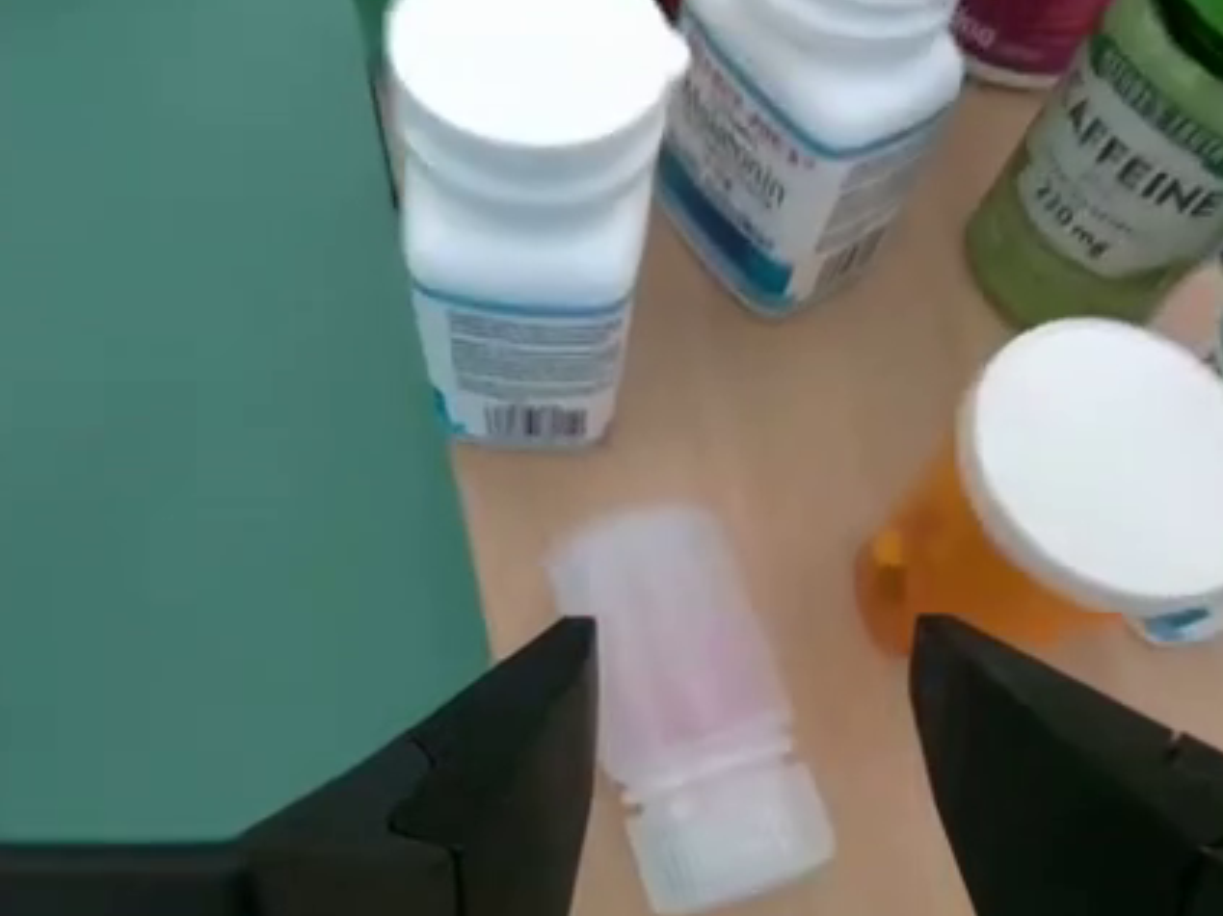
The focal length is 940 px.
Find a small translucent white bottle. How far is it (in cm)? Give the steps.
Pixel: (727, 827)
Edge pixels: (622, 516), (749, 895)
Apparent span = √((749 - 622)² + (895 - 516)²) = 400 px
True span ≈ 7.3 cm
Distance = focal length · true span / apparent span = 940 · 7.3 / 400 = 17.2 cm
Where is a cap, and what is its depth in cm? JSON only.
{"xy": [1111, 452], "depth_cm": 13.1}
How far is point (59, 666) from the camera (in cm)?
30.3
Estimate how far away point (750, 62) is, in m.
0.160
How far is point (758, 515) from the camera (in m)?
0.195
